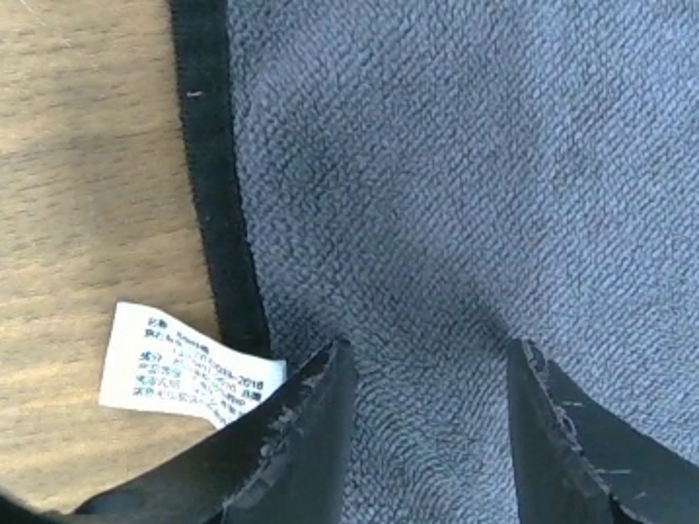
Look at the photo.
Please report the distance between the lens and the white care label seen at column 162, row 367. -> 14.8 cm
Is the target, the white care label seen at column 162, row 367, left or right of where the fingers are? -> left
